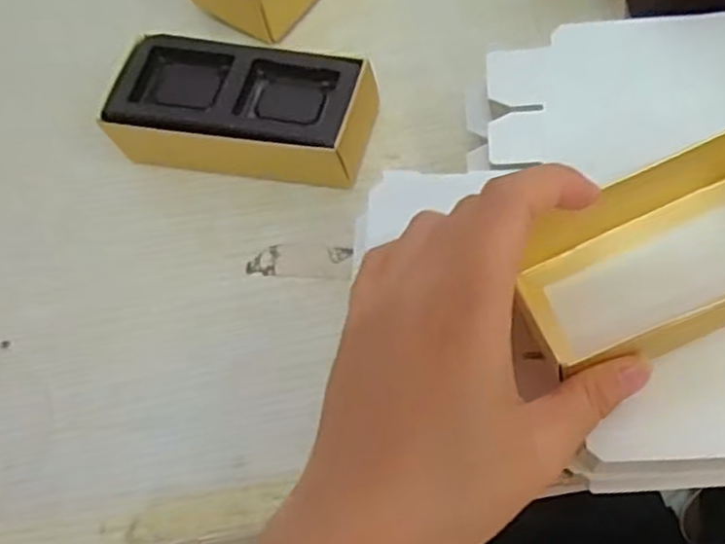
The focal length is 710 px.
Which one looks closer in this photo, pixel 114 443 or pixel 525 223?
pixel 525 223

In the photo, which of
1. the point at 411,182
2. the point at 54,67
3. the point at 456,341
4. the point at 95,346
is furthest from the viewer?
the point at 54,67

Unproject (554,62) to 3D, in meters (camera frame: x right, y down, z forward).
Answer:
(0.084, -0.090, 0.303)

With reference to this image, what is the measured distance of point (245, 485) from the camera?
0.292 m

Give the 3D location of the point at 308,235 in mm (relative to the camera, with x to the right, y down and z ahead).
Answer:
(-21, -16, 346)

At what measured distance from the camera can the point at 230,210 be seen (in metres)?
0.357

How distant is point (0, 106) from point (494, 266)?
0.313 meters

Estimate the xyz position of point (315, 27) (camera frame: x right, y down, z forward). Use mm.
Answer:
(-20, -130, 408)

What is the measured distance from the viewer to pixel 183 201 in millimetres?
363

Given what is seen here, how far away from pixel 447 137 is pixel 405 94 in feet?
0.109

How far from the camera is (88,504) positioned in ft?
0.990

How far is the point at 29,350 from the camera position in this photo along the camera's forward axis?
345mm

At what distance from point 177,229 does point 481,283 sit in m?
0.204

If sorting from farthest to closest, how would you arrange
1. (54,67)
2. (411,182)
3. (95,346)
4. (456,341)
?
(54,67) → (95,346) → (411,182) → (456,341)

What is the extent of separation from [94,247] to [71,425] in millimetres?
87

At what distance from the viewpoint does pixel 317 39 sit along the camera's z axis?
40.2 centimetres

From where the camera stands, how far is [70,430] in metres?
0.320

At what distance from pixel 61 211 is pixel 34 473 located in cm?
12.7

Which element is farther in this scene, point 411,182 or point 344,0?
point 344,0

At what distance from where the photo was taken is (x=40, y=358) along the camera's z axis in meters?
0.342

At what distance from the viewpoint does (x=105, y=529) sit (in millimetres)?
295

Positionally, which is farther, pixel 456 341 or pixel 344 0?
pixel 344 0

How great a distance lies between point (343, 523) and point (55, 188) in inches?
10.23
